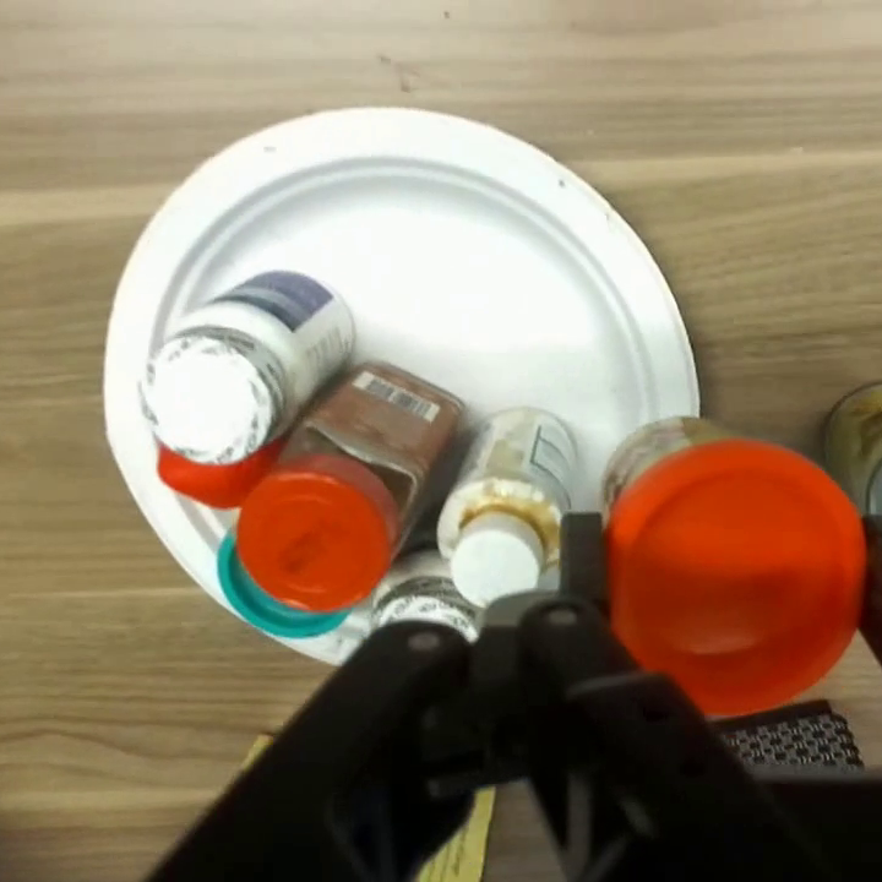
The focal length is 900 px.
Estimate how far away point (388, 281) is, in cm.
33.1
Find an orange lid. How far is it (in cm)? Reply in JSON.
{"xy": [733, 528], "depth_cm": 15.7}
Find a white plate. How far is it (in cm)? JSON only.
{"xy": [488, 265], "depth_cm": 32.7}
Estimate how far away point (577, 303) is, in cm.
32.8
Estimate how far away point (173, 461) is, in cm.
30.2
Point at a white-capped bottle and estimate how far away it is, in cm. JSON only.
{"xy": [243, 363], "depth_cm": 25.8}
